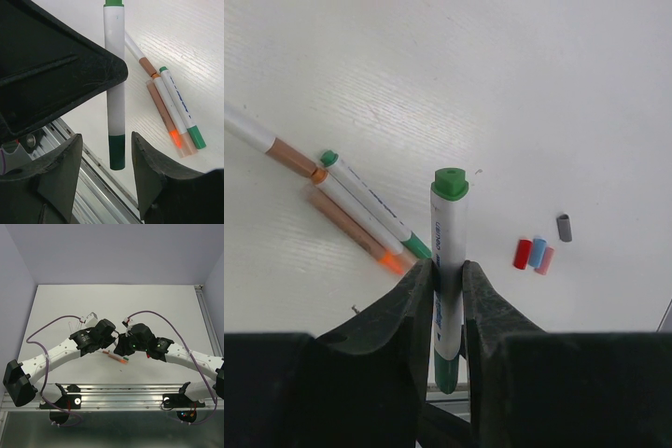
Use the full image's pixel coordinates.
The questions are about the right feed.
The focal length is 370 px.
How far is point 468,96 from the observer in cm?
29.9

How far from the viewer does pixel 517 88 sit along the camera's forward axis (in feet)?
1.048

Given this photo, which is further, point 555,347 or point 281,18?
point 281,18

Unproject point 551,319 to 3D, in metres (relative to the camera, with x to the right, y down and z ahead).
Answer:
(0.127, 0.118, 0.443)

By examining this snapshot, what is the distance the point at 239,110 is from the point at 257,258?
98 mm

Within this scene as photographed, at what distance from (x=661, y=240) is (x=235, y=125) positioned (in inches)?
21.01

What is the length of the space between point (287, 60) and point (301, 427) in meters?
0.245

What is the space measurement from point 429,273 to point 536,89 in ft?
0.850

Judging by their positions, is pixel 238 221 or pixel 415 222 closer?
pixel 238 221

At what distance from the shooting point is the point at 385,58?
0.259 metres

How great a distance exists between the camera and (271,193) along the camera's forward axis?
0.818ft

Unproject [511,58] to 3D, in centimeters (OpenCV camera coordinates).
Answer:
(5.4, -14.0, 30.8)

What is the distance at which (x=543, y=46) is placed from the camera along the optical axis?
319 millimetres

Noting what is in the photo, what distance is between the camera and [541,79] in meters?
0.329

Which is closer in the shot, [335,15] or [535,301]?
[335,15]

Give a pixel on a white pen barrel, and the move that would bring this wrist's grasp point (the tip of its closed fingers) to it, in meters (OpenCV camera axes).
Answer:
(449, 243), offset (0.000, -0.012, -0.020)

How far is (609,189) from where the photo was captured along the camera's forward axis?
423 mm

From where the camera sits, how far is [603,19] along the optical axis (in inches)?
13.49
